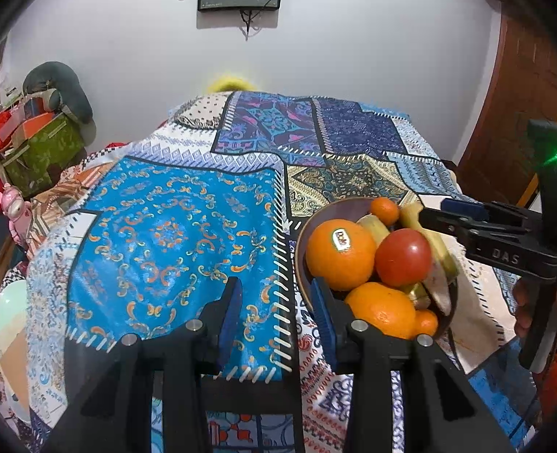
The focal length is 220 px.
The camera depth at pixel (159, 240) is 197 millimetres.
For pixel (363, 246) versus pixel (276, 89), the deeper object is pixel (276, 89).
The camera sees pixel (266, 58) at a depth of 934 millimetres.
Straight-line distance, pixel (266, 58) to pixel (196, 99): 768 millimetres.
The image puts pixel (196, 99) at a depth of 446 millimetres.
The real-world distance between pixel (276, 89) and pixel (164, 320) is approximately 1247 millimetres.
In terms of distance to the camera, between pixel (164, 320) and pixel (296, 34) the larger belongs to pixel (296, 34).
